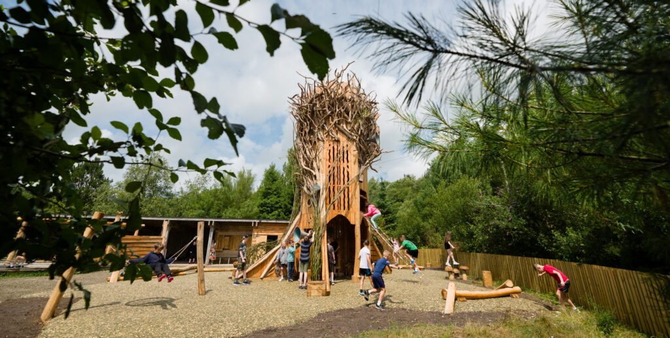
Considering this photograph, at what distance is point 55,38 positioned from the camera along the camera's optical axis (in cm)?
110

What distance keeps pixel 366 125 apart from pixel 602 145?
945cm

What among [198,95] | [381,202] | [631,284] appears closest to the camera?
[198,95]

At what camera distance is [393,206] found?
134ft

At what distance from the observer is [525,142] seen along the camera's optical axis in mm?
2693

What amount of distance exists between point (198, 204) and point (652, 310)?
4064 cm

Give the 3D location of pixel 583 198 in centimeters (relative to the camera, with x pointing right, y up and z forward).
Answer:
(220, -26, 279)

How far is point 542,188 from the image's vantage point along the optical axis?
3.35m

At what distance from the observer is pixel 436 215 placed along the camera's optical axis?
77.2 ft

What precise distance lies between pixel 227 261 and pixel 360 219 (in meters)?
13.9

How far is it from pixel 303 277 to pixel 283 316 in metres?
3.32

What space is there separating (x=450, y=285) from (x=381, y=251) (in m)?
7.01

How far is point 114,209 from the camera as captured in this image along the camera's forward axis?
1396 inches

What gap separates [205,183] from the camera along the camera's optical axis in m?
41.6

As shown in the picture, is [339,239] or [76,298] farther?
[339,239]

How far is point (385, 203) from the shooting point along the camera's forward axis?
115ft

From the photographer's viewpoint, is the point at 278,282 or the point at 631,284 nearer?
the point at 631,284

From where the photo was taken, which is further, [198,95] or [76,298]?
[76,298]

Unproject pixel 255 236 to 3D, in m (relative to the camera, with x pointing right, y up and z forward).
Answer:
(-4.85, -4.13, 19.22)

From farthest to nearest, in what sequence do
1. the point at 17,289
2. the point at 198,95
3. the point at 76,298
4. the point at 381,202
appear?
the point at 381,202 > the point at 17,289 > the point at 76,298 > the point at 198,95

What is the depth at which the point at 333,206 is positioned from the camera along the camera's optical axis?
33.4 ft

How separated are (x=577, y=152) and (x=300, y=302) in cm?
669

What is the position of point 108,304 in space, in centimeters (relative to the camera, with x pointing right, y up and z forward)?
(-512, -305, 711)
